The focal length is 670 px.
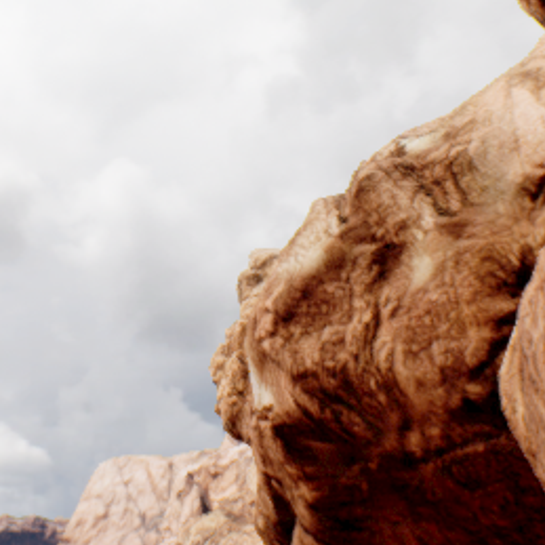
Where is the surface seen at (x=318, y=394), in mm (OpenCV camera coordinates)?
(1027, 3084, 20395)

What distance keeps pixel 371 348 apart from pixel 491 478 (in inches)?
152

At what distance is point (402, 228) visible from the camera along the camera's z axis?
1911 cm

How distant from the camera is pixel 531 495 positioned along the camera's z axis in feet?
62.7

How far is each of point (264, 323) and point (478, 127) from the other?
8.28m

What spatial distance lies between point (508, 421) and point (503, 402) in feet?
1.45

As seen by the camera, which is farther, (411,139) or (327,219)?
(327,219)

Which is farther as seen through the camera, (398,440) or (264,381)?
(264,381)

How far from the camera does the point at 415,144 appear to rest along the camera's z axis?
19.3 m

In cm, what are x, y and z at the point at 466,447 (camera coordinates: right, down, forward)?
(435, 386, 1880)

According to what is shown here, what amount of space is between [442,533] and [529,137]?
34.5ft

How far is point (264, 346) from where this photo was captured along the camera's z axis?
70.7 feet

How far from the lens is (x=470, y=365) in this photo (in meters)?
18.3

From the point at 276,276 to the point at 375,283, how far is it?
3096 millimetres

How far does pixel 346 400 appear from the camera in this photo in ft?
65.8

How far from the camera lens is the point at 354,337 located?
65.8 ft

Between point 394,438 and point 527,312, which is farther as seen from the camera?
point 394,438

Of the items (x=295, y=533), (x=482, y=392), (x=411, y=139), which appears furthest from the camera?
(x=295, y=533)

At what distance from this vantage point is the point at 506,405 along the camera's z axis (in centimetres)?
1658

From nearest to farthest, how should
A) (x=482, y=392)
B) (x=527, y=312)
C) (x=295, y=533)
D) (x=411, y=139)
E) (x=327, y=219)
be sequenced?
1. (x=527, y=312)
2. (x=482, y=392)
3. (x=411, y=139)
4. (x=327, y=219)
5. (x=295, y=533)

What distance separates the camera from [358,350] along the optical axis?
781 inches

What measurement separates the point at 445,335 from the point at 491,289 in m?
1.62

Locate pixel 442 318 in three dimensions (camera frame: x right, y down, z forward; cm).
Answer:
(397, 85, 1848)
